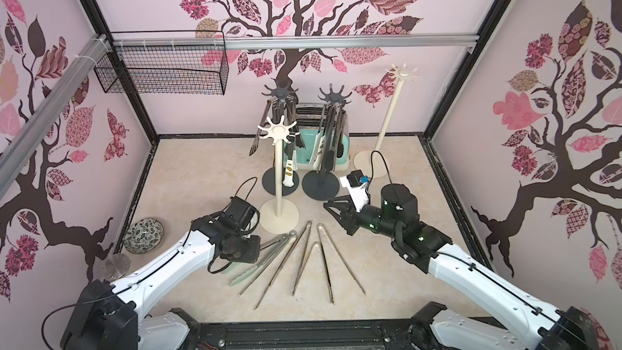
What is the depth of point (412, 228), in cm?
59.6
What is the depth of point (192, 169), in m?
1.132
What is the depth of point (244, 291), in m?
0.839
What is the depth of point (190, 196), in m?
1.045
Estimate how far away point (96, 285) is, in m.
0.430
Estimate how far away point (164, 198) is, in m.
1.037
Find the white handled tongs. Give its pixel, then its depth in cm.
(292, 165), 73.7 cm
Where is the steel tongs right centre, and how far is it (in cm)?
(319, 227), 96.6 cm
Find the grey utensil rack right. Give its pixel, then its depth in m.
(323, 185), 1.071 m
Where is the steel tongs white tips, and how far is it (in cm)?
(317, 156), 86.1 cm
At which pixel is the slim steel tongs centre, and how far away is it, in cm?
(303, 252), 89.5 cm
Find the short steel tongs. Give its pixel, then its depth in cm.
(316, 244), 92.7 cm
